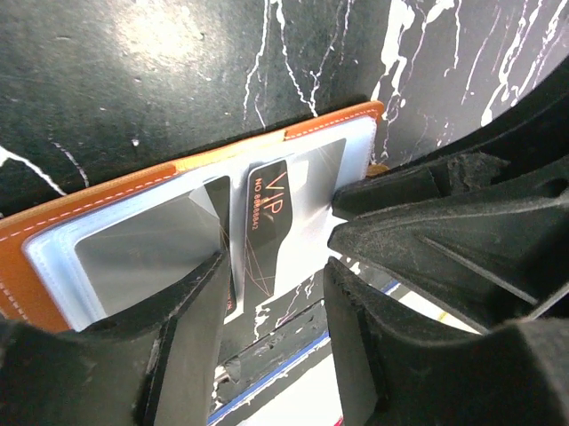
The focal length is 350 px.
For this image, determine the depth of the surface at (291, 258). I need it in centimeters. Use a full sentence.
The range from the camera to the surface at (291, 258) is 17.7 cm.

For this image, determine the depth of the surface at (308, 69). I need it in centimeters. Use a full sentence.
The range from the camera to the surface at (308, 69) is 12.5 cm.

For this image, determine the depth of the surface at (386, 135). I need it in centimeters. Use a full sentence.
The range from the camera to the surface at (386, 135) is 18.5 cm.

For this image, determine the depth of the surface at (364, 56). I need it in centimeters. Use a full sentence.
The range from the camera to the surface at (364, 56) is 14.0 cm.

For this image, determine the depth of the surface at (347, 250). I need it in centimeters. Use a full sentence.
The range from the camera to the surface at (347, 250) is 15.1 cm.

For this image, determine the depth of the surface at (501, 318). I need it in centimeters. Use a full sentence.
The range from the camera to the surface at (501, 318) is 13.8 cm.

